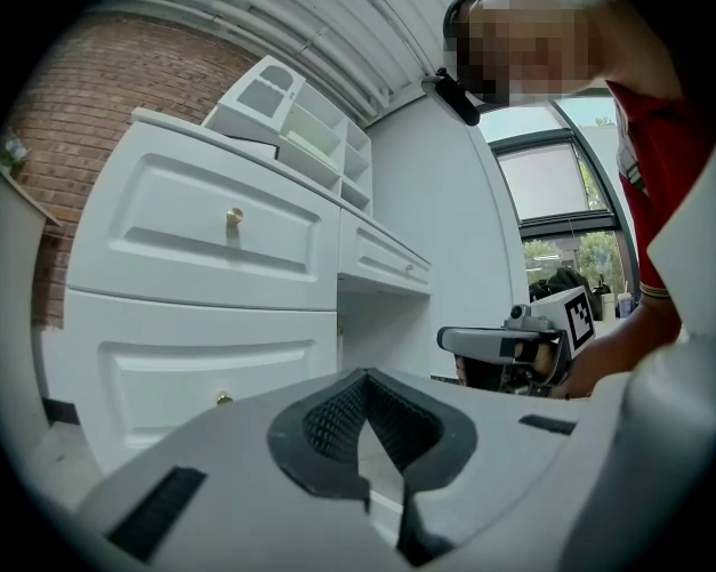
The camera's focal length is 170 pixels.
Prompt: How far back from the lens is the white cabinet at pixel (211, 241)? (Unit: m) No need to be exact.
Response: 0.17 m.

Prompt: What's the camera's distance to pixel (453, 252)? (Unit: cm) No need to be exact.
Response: Its depth is about 103 cm.

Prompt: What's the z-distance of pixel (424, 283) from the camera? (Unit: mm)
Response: Close to 699 mm.

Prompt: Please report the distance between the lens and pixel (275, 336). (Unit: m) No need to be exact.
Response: I'd say 0.23 m.

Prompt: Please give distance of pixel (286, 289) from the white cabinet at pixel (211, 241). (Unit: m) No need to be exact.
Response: About 0.12 m, straight-line.

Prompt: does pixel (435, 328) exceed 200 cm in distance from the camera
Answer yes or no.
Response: no

